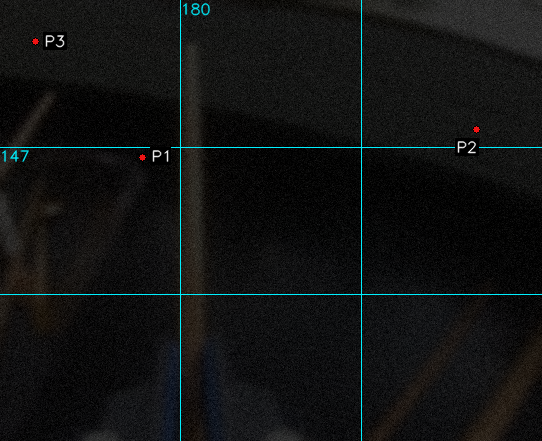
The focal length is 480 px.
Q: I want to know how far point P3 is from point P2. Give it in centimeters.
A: approx 45.3 centimetres
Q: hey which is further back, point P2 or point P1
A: Point P1 is the farther one.
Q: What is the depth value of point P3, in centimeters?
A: About 45.3 centimetres.
